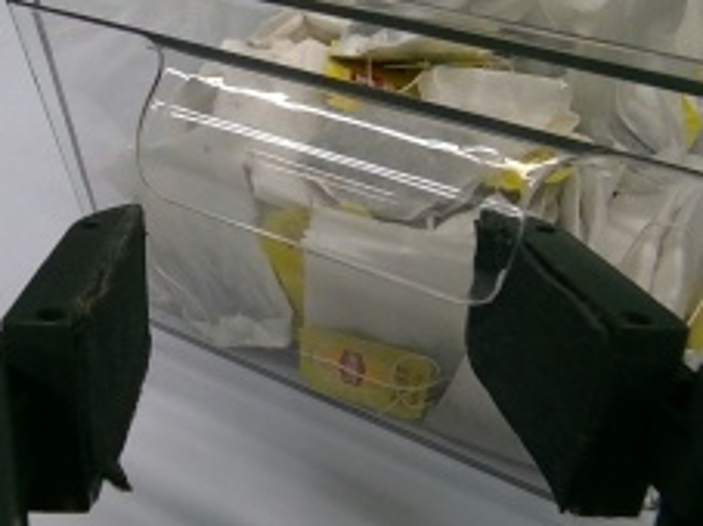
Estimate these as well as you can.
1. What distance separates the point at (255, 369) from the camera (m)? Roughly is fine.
Roughly 0.19 meters from the viewpoint.
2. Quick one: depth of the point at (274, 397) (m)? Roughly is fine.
Somewhere near 0.18 meters.
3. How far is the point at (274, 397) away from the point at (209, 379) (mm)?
That's roughly 19 millimeters.
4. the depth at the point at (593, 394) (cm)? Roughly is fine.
Maybe 8 centimeters.
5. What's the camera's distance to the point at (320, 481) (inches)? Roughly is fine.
The point at (320, 481) sits about 7 inches away.
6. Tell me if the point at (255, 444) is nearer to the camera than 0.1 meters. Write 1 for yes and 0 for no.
0
